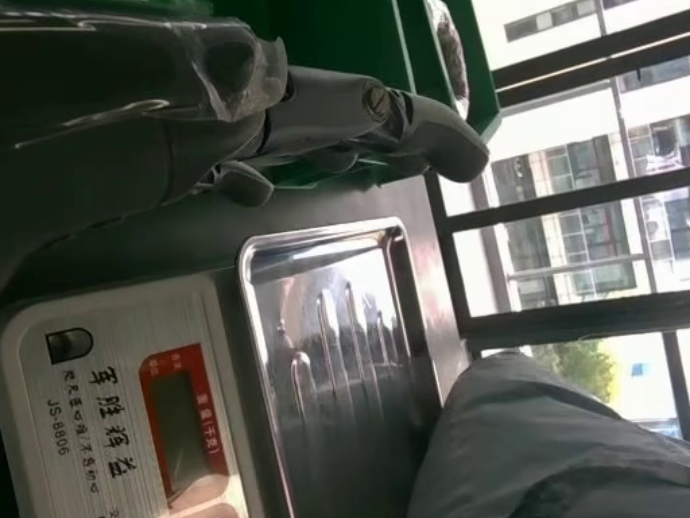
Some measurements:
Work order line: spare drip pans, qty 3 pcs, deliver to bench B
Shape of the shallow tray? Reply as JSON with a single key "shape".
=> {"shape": "rectangular with rounded corners"}
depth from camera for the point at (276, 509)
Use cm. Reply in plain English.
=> Somewhere near 25.7 centimeters.
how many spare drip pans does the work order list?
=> 3 pcs
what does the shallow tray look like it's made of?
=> It looks like shiny metal, probably stainless steel.
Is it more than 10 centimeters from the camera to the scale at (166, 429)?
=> yes
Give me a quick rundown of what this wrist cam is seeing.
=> A dark robotic hand reaches in from the left over a metal surface, above a weighing scale and a shiny, empty tray. There's a green container at the top and a grey, fabric-like shape at the lower right. Behind it all, a window with dark bars looks out on a building and some greenery.
